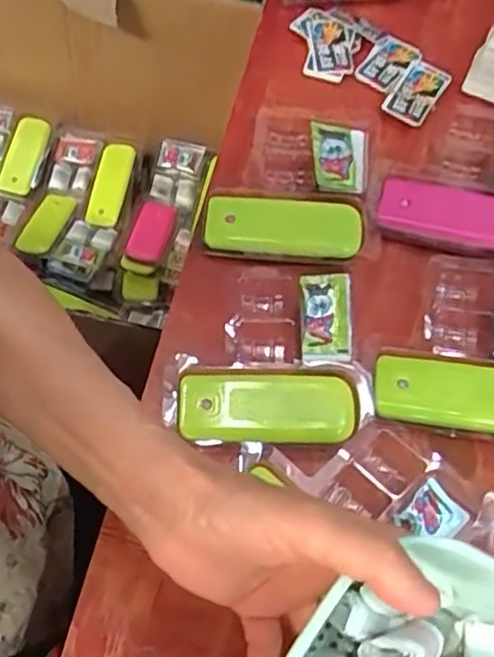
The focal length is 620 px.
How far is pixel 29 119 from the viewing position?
2.701 feet

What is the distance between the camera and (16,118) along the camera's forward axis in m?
0.828

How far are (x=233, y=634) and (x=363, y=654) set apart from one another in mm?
86

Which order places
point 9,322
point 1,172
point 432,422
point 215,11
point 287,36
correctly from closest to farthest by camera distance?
point 9,322, point 432,422, point 287,36, point 215,11, point 1,172

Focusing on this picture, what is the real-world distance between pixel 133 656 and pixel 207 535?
131 mm

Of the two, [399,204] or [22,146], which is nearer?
[399,204]

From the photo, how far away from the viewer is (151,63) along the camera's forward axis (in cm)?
77.0

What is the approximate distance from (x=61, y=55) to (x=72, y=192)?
6.01 inches

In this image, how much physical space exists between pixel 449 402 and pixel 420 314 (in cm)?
7.2

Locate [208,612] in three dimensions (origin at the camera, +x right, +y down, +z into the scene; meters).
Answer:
(-0.020, 0.157, 0.318)

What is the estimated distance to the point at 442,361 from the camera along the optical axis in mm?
415

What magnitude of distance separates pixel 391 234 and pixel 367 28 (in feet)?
0.639

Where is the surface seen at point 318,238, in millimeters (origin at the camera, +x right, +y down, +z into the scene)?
(44, -55, 446)

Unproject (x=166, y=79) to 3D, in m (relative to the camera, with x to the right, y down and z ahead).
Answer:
(-0.101, -0.280, 0.780)

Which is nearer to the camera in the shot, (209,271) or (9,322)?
(9,322)

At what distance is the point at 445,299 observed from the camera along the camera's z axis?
44.0 cm

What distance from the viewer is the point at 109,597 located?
313 mm

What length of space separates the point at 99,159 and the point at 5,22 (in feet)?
0.585

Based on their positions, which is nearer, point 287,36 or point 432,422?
point 432,422

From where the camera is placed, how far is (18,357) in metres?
0.279

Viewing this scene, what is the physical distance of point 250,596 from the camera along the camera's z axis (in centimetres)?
26.6

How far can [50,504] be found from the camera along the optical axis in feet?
1.469

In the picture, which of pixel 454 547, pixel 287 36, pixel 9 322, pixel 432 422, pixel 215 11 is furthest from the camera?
pixel 215 11
